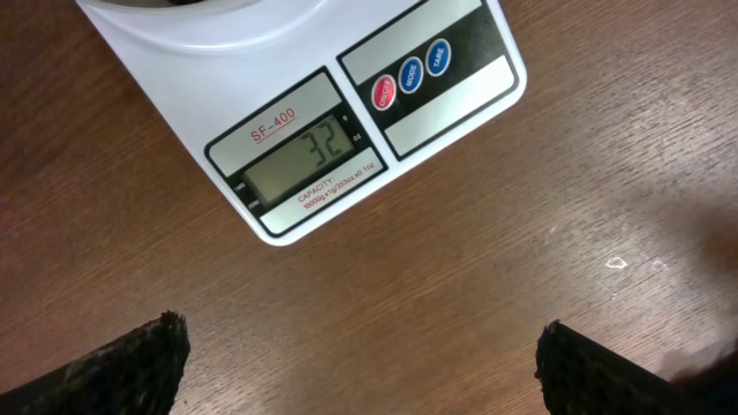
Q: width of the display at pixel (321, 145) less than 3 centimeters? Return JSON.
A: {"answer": true}
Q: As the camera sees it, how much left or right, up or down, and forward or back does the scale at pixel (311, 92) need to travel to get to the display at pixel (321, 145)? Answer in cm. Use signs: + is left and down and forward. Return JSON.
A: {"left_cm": -0.3, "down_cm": 2.2, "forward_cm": 0.9}
